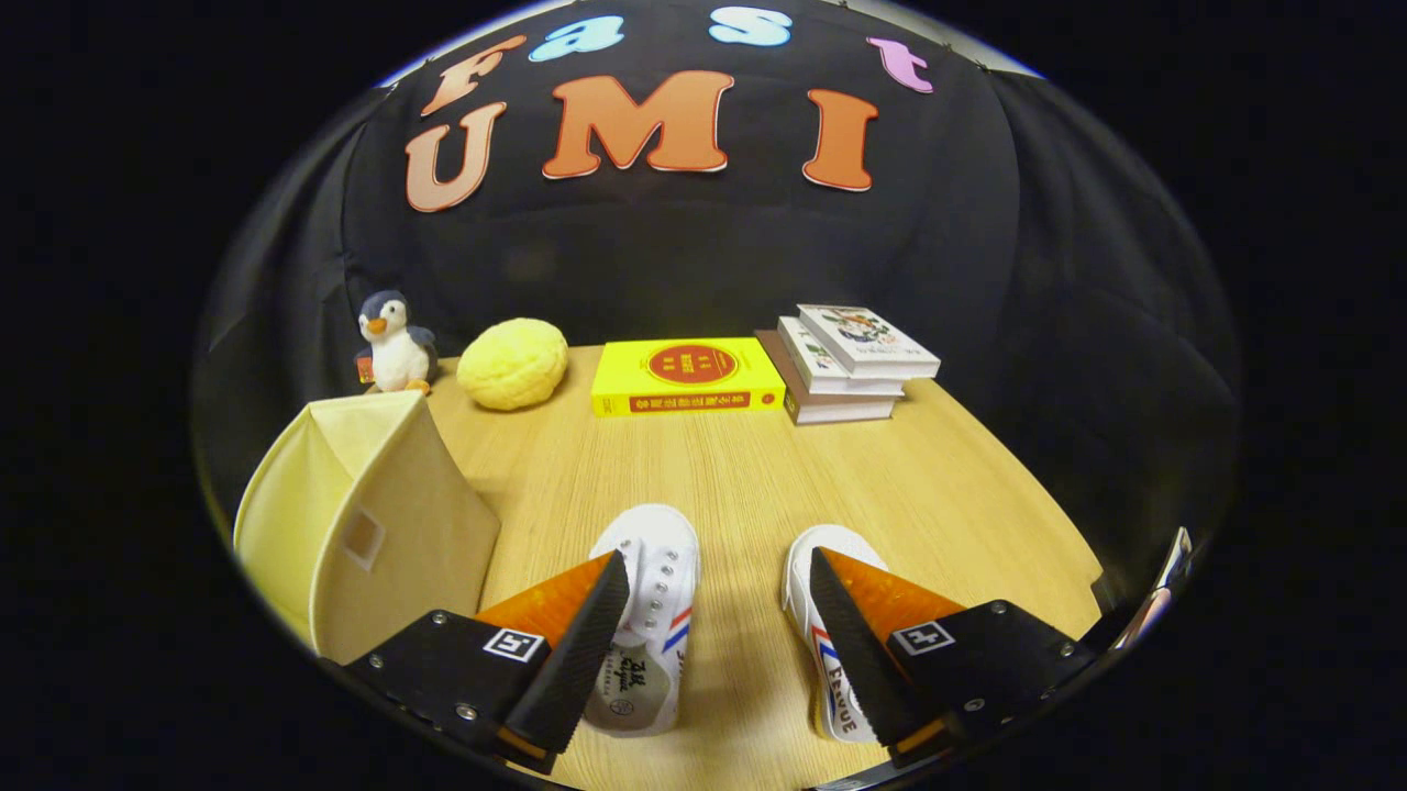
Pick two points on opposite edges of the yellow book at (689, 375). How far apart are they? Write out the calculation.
True size ~ 25.9 cm
Endpoints: (595, 379), (776, 372)
Size in pixels = sqrt((776 - 595)**2 + (379 - 372)**2) = 181 px
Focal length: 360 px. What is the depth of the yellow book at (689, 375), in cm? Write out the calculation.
Distance = focal length * true size / size in pixels = 360 * 25.9 / 181 = 51.5 cm
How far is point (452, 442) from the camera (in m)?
0.40
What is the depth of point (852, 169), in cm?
53.6
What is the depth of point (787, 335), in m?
0.60
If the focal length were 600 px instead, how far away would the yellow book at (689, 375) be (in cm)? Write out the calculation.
Distance = focal length * true size / size in pixels = 600 * 25.9 / 181 = 85.9 cm
